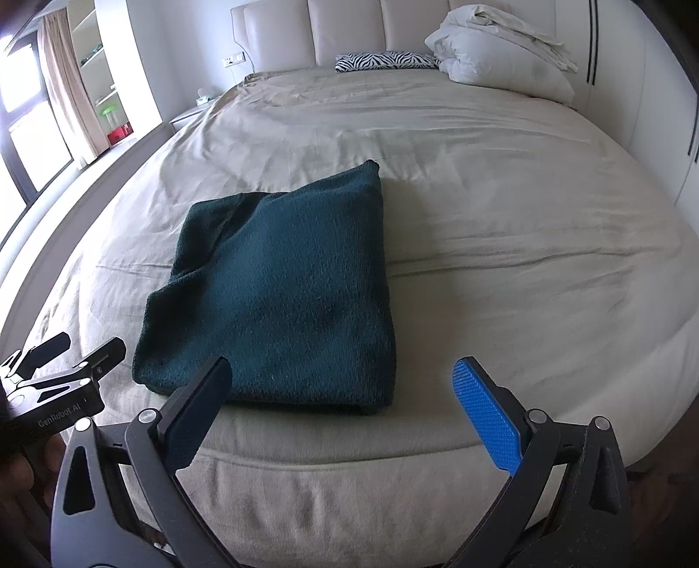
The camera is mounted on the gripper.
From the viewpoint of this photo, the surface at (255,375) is 0.201 metres away.
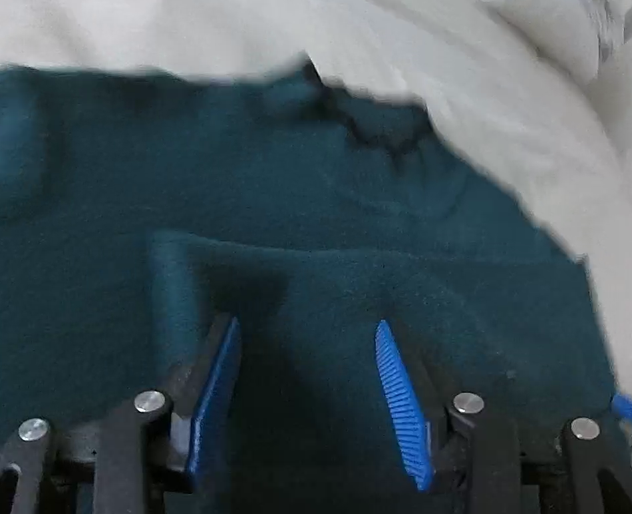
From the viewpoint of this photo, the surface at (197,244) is 0.146 metres away.
